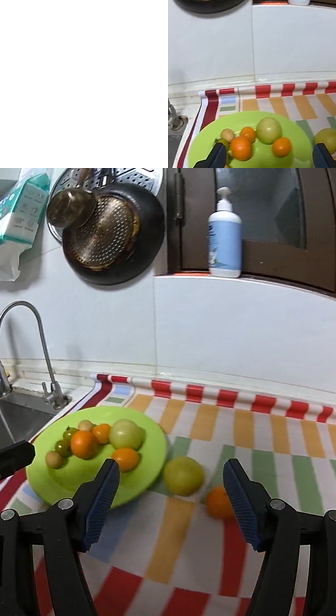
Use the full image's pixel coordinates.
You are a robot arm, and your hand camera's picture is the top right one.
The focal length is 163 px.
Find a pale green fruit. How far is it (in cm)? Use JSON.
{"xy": [268, 130], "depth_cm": 28.7}
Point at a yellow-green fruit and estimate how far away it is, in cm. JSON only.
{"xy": [329, 139], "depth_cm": 26.1}
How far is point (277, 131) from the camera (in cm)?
29.3
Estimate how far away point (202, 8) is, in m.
0.303
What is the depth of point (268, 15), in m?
0.354
